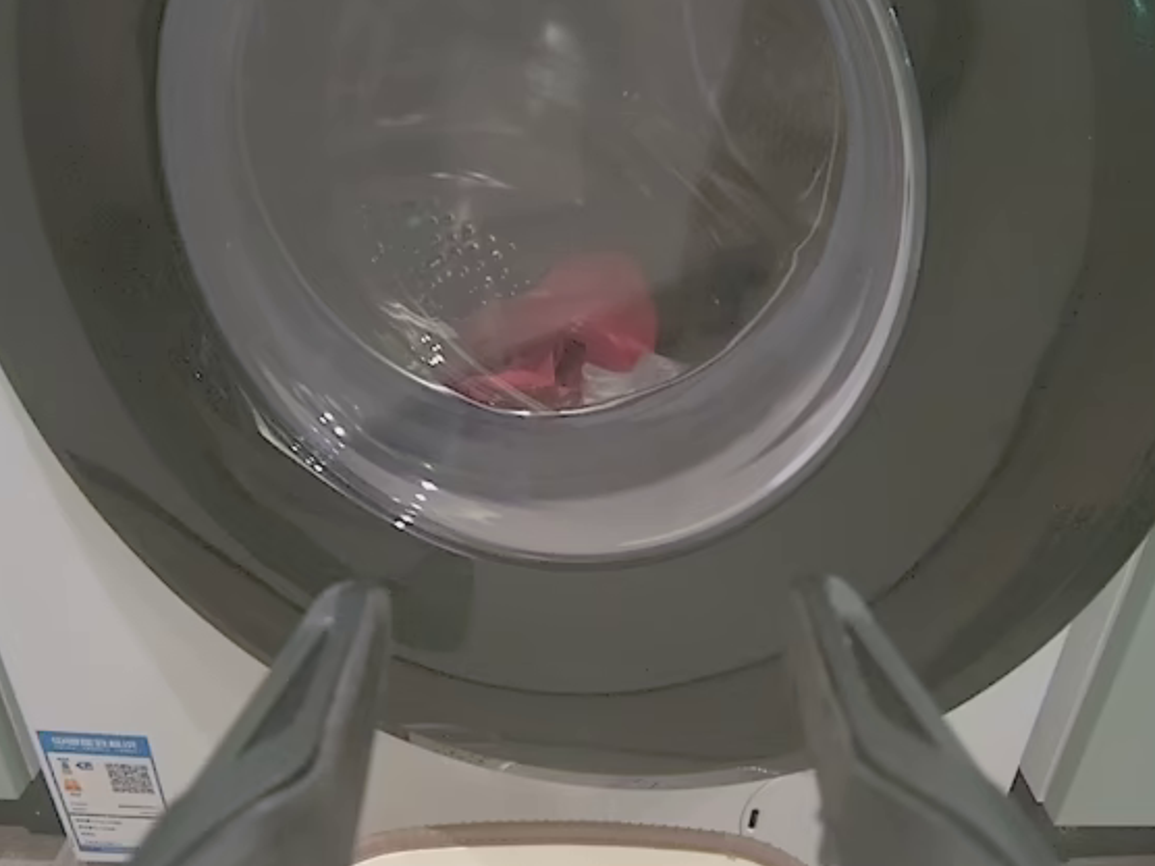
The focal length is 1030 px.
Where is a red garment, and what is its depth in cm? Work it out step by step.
Position in the image: (580, 320)
Endpoints: (525, 293), (583, 393)
Span in pixels = √((583 − 525)² + (393 − 293)²) = 116 px
Real span ≈ 5.9 cm
Depth = focal length × real span / span in pixels = 1030 × 5.9 / 116 = 52.4 cm
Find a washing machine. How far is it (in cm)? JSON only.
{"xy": [561, 169], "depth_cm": 46.5}
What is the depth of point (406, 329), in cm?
50.9
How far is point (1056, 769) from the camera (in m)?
0.655
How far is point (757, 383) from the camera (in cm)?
49.3
